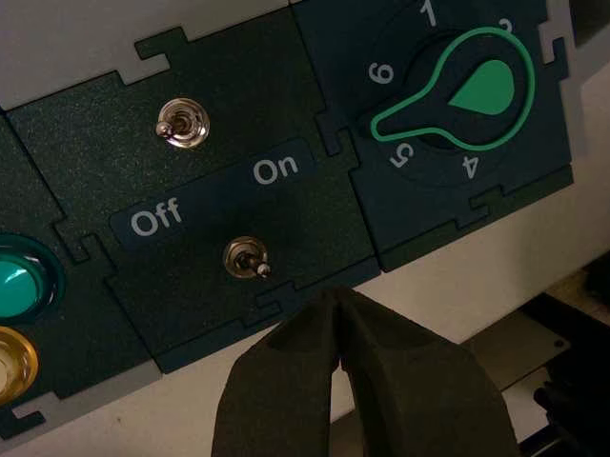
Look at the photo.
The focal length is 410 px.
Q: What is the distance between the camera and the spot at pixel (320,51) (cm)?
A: Looks like 14.9 cm.
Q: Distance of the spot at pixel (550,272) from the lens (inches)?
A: 11.6 in from the camera.
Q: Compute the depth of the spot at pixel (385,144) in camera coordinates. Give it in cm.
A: The camera is 16.2 cm from the spot at pixel (385,144).
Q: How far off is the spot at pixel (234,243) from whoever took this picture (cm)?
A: It's about 15.8 cm away.
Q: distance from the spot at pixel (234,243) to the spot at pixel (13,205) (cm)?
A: Roughly 7.5 cm.
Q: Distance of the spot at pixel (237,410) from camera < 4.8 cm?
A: No.
